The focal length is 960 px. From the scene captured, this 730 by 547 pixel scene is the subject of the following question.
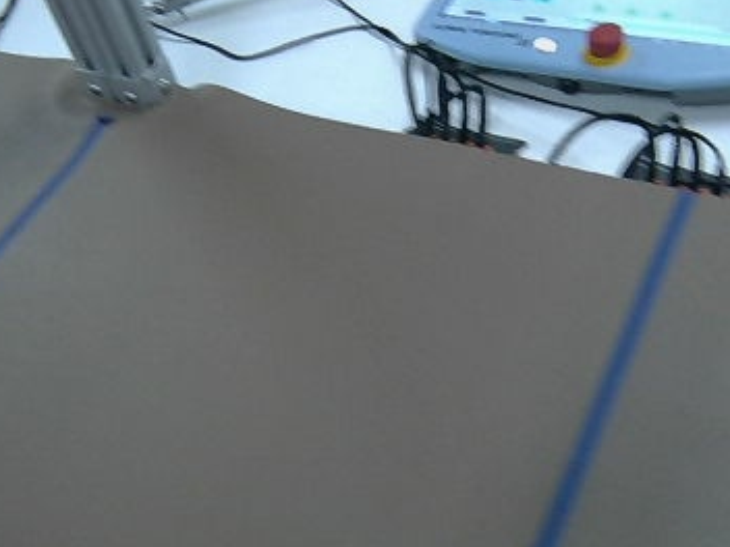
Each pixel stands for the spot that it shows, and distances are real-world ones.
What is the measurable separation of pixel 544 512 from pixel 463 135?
39.2 centimetres

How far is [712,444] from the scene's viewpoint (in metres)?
0.451

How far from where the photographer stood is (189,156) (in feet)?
2.185

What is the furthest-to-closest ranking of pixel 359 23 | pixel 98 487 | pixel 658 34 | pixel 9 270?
1. pixel 359 23
2. pixel 658 34
3. pixel 9 270
4. pixel 98 487

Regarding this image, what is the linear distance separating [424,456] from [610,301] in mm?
137

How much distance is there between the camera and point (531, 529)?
43.8 centimetres

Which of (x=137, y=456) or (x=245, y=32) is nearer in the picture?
(x=137, y=456)

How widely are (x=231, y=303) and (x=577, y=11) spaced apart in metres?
0.439

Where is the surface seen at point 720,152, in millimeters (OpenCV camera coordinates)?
(266, -91, 722)

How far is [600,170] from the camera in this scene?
28.57 inches

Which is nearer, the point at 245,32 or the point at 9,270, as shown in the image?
the point at 9,270

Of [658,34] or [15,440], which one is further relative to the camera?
[658,34]

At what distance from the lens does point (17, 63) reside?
781 millimetres

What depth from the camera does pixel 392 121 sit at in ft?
2.700

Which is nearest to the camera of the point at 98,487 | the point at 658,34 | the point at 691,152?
the point at 98,487

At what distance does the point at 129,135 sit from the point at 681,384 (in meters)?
0.422

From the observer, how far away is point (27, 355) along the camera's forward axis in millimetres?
567

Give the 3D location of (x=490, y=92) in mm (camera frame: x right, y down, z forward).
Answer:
(105, -151, 810)

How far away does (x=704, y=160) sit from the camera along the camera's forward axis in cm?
69.3

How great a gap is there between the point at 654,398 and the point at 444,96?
1.271 ft

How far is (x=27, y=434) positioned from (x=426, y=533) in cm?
23.3

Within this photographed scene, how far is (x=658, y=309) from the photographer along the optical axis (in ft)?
1.672

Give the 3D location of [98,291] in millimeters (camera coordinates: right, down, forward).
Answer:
(-165, 11, 593)
